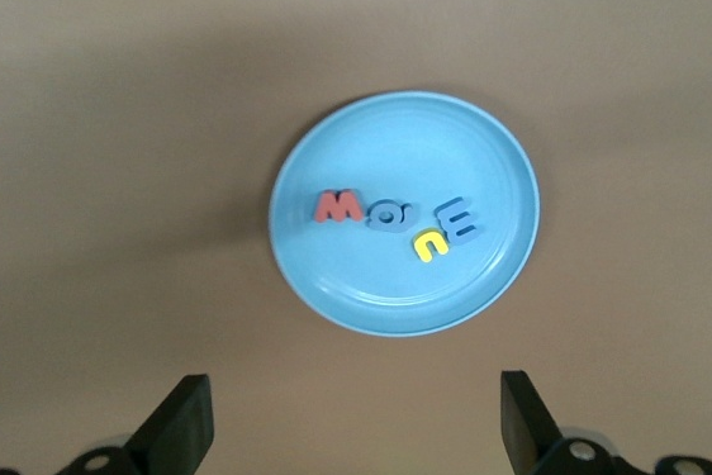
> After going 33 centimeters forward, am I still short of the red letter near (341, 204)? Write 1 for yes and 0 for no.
0
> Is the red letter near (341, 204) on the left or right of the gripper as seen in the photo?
left
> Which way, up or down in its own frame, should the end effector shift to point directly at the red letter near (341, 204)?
up
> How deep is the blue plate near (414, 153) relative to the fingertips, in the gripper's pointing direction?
19.8 centimeters
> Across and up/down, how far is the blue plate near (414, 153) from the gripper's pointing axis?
right 3.0 centimeters, up 7.1 centimeters
